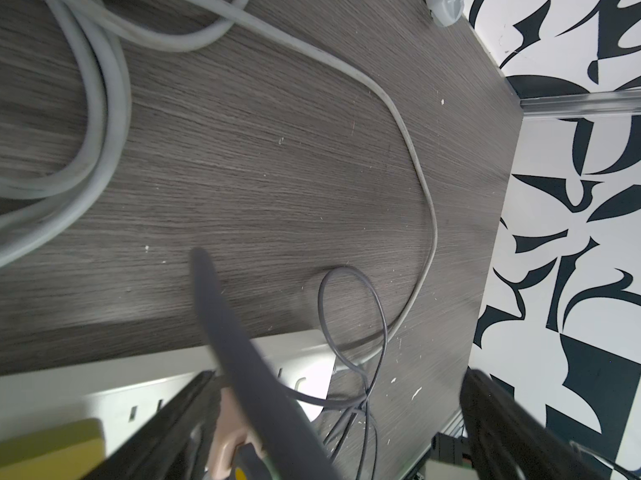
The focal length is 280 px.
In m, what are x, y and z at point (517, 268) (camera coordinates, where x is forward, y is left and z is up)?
(0.693, -0.507, -0.069)

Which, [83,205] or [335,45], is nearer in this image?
[83,205]

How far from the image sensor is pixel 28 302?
0.464 ft

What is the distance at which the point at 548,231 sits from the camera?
644mm

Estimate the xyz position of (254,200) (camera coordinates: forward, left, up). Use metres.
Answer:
(0.208, 0.048, 0.028)

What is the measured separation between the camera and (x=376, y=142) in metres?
0.29

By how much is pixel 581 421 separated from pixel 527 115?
677 mm

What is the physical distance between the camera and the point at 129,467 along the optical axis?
0.07 meters

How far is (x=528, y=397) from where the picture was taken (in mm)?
680

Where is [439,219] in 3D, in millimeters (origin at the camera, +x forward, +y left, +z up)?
(428, -188, 30)

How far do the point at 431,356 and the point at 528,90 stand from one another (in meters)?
0.59

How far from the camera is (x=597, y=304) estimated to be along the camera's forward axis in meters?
0.58

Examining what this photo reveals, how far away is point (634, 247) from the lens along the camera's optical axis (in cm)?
53.7

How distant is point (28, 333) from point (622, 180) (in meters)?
0.89

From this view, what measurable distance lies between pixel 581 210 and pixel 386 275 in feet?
1.87

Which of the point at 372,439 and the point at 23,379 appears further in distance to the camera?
the point at 372,439

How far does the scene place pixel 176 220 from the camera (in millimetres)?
176

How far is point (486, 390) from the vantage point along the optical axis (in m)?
0.08

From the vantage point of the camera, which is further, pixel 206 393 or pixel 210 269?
pixel 210 269

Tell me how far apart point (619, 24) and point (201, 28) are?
0.56 meters

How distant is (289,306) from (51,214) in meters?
0.17

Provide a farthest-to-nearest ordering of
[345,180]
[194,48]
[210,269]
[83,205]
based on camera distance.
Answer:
1. [345,180]
2. [210,269]
3. [194,48]
4. [83,205]

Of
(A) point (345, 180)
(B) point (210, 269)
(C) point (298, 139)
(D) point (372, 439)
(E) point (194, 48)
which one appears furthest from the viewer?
(D) point (372, 439)
